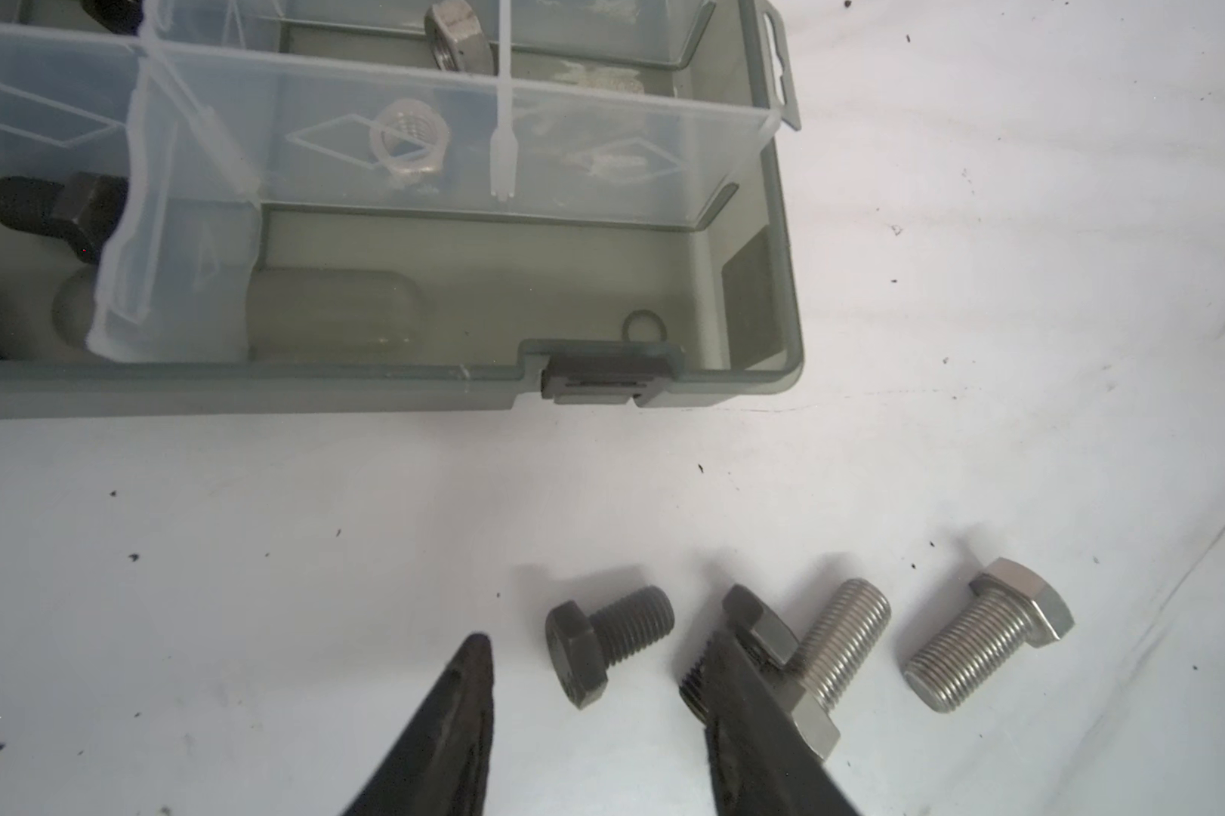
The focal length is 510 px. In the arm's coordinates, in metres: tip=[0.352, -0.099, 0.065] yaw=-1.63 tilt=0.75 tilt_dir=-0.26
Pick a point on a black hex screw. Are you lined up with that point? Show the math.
Black hex screw: pixel (590, 640)
Going straight down, the gripper lands at: (567, 628)
Gap right in the picture ~ 0.006 m
Gap up in the picture ~ -0.003 m
Picture right, in the arm's axes = (cos(yaw), sin(yaw)) = (cos(-1.63), sin(-1.63)) = (-0.059, -0.998)
Picture up, in the arm's axes = (-sin(yaw), cos(yaw)) = (0.998, -0.059)
Move = gap right * picture right + gap up * picture up = 0.006 * (-0.059, -0.998) + (-0.003) * (0.998, -0.059) = (-0.003, -0.006) m
Target = tip + move = (0.352, -0.099) + (-0.003, -0.006) = (0.349, -0.105) m
Length of the move = sqrt((-0.003)**2 + (-0.006)**2) = 0.007 m
Lined up (within 0.02 m)? 0.007 < 0.02, so yes
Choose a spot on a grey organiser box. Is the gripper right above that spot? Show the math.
Grey organiser box: pixel (409, 306)
Going straight down, the gripper lands at: (567, 628)
Gap right in the picture ~ -0.049 m
Gap up in the picture ~ 0.085 m
Picture right, in the arm's axes = (cos(yaw), sin(yaw)) = (cos(-1.63), sin(-1.63)) = (-0.059, -0.998)
Picture up, in the arm's axes = (-sin(yaw), cos(yaw)) = (0.998, -0.059)
Move = gap right * picture right + gap up * picture up = -0.049 * (-0.059, -0.998) + 0.085 * (0.998, -0.059) = (0.088, 0.044) m
Target = tip + move = (0.352, -0.099) + (0.088, 0.044) = (0.440, -0.055) m
Length of the move = sqrt(0.088**2 + 0.044**2) = 0.098 m
Lined up (within 0.02 m)? 0.098 >= 0.02, so no
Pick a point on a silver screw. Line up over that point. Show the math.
Silver screw: pixel (1019, 615)
Going straight down, the gripper lands at: (567, 628)
Gap right in the picture ~ 0.142 m
Gap up in the picture ~ -0.003 m
Picture right, in the arm's axes = (cos(yaw), sin(yaw)) = (cos(-1.63), sin(-1.63)) = (-0.059, -0.998)
Picture up, in the arm's axes = (-sin(yaw), cos(yaw)) = (0.998, -0.059)
Move = gap right * picture right + gap up * picture up = 0.142 * (-0.059, -0.998) + (-0.003) * (0.998, -0.059) = (-0.011, -0.142) m
Target = tip + move = (0.352, -0.099) + (-0.011, -0.142) = (0.341, -0.241) m
Length of the move = sqrt((-0.011)**2 + (-0.142)**2) = 0.142 m
Lined up before the move (within 0.02 m)? 0.142 >= 0.02, so no
